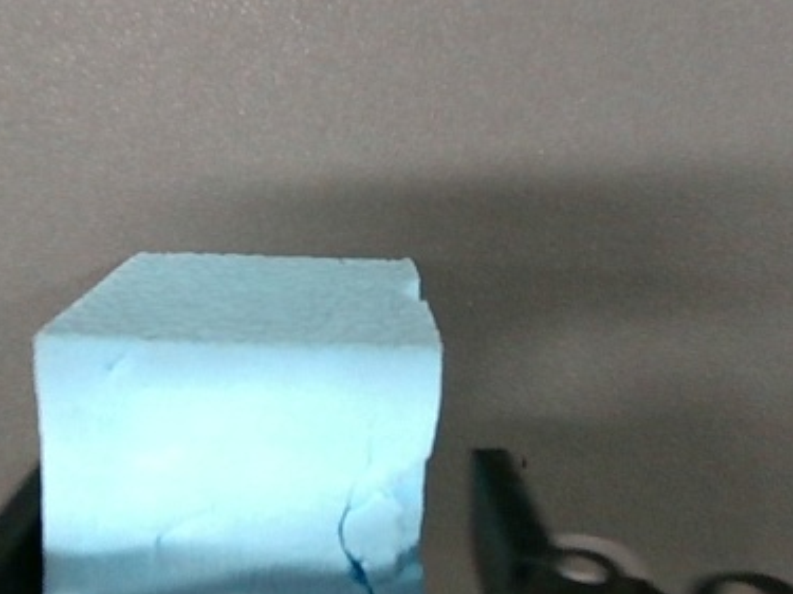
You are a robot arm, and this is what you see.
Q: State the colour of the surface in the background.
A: Greyish brown
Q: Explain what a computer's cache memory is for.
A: It keeps frequently used data close to the processor so it can be accessed faster.
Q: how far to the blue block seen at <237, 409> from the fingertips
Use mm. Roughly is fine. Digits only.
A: 71
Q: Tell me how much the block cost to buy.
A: I can't tell what the block cost from a photo.
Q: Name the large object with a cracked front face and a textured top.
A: A foam-like block
